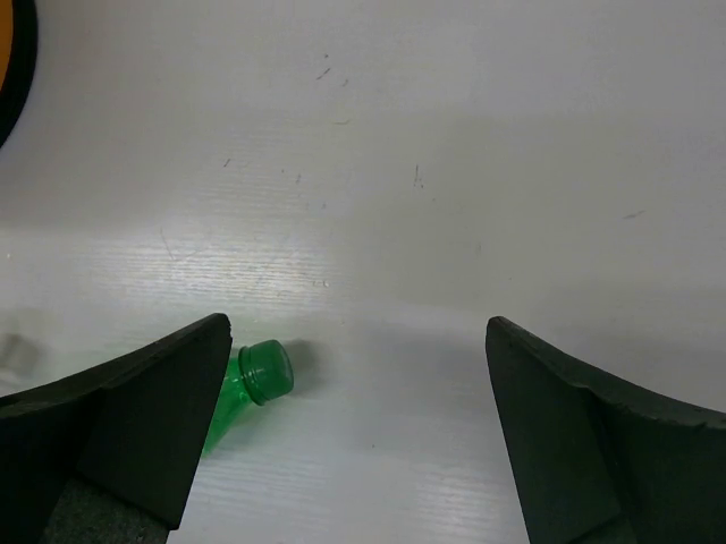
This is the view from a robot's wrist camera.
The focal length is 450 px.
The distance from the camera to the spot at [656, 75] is 0.248 m.
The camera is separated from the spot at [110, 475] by 0.084 m.
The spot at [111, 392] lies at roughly 0.084 m from the camera.
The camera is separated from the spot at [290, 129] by 0.267 m.
